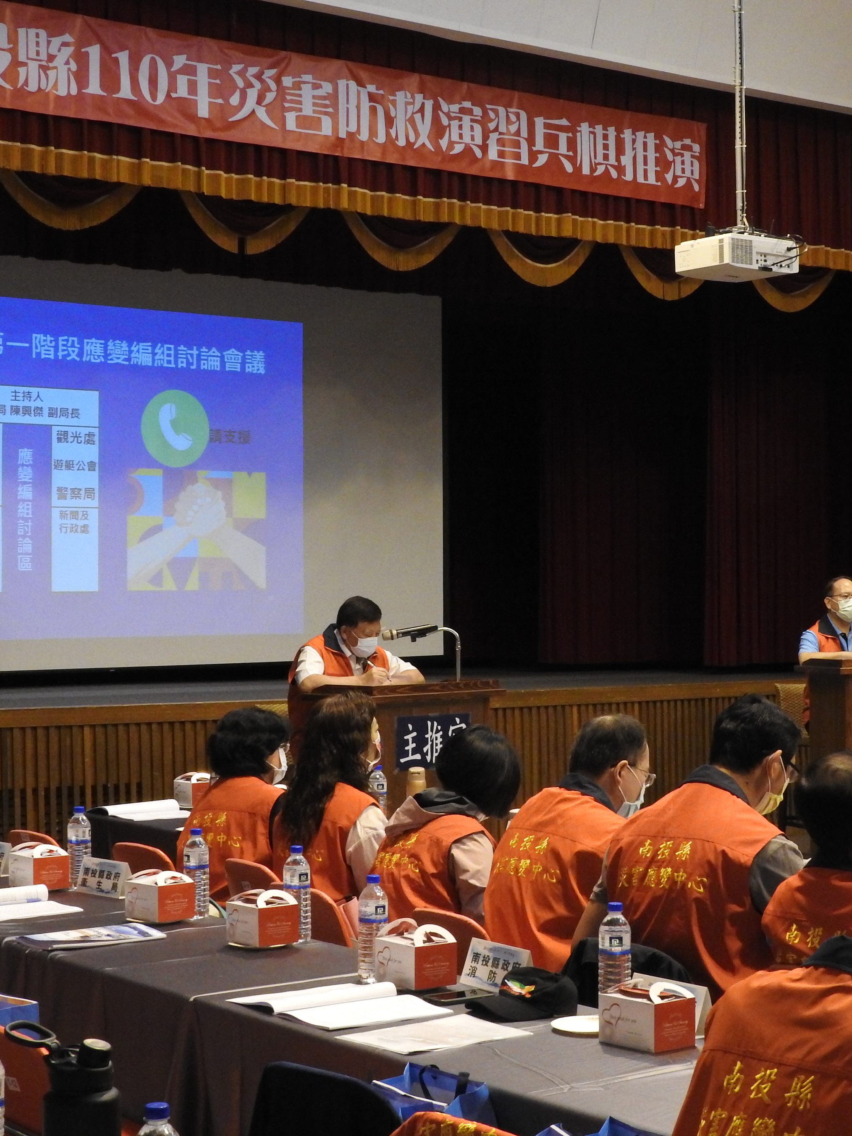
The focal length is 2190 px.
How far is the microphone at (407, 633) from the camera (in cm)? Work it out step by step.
Edge pixels: (381, 636), (442, 628)
Physical size across the line of sight ≈ 25.8 cm
Apparent size = sqrt((442 - 381)^2 + (636 - 628)^2) = 62 px
Depth = focal length * physical size / apparent size = 2190 * 25.8 / 62 = 911.3 cm
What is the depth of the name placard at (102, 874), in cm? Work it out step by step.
Edge pixels: (81, 868), (131, 876)
Physical size across the line of sight ≈ 13.8 cm
Apparent size = sqrt((131 - 81)^2 + (876 - 868)^2) = 51 px
Depth = focal length * physical size / apparent size = 2190 * 13.8 / 51 = 592.6 cm
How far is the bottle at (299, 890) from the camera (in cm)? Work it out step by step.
Edge pixels: (299, 844), (299, 941)
Physical size across the line of sight ≈ 23.0 cm
Apparent size = 941 - 844 = 97 px
Depth = focal length * physical size / apparent size = 2190 * 23.0 / 97 = 519.3 cm
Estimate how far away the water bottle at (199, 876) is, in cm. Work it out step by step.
Edge pixels: (196, 827), (196, 917)
Physical size across the line of sight ≈ 23.1 cm
Apparent size = 917 - 827 = 90 px
Depth = focal length * physical size / apparent size = 2190 * 23.1 / 90 = 562.1 cm
